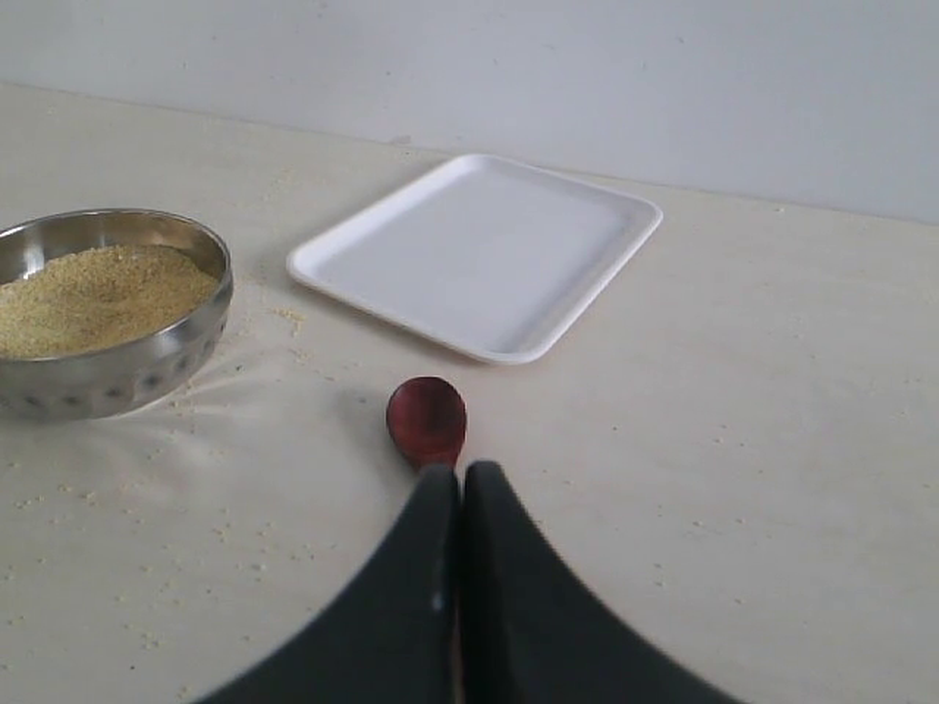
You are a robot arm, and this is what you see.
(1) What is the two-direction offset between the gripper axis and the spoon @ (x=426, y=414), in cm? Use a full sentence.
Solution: It's 1.8 cm left and 10.5 cm down in the gripper's frame.
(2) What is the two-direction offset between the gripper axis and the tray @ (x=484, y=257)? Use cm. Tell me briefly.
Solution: Move the gripper 1.8 cm right and 7.0 cm down.
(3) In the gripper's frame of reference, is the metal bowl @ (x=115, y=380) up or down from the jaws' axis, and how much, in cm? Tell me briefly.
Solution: Go 6.8 cm down.
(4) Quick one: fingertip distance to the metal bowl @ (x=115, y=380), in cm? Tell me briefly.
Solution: 26.2 cm away.
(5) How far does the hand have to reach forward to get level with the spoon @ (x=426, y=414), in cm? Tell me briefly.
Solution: Around 23.4 cm to go.
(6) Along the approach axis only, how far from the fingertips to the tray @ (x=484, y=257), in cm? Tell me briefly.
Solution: About 41.4 cm along the axis.
